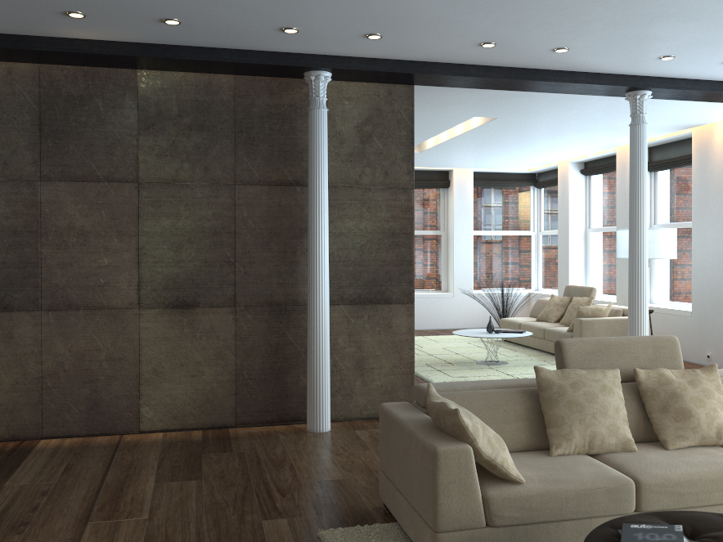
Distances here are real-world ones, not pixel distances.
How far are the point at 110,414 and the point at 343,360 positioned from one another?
6.29 feet

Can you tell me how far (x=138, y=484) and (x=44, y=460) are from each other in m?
0.98

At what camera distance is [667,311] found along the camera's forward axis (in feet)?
32.1

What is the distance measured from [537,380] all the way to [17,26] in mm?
4155

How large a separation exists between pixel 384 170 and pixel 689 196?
5.65 meters

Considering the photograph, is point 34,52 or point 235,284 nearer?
point 34,52

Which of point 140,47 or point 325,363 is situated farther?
point 325,363

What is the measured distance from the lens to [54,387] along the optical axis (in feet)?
18.7

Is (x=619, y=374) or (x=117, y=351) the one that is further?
(x=117, y=351)

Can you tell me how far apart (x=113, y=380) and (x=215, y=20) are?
289cm

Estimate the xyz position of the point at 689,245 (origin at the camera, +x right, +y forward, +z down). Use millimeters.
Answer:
(4500, 9851, -348)

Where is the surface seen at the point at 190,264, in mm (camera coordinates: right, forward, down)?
(-1379, 5907, -54)

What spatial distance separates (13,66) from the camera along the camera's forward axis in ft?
18.3

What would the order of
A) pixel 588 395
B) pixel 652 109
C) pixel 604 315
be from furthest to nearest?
pixel 604 315 → pixel 652 109 → pixel 588 395

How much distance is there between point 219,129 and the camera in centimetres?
593

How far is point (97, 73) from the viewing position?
18.7 feet

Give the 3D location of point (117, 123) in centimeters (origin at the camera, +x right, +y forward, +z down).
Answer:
(-193, 575, -117)

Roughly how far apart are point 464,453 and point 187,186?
3.59 meters

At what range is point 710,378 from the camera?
13.4 feet

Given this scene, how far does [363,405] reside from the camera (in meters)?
6.25

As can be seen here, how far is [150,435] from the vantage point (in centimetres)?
581

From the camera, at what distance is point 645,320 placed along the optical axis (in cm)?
650

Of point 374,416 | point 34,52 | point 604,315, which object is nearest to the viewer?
point 34,52
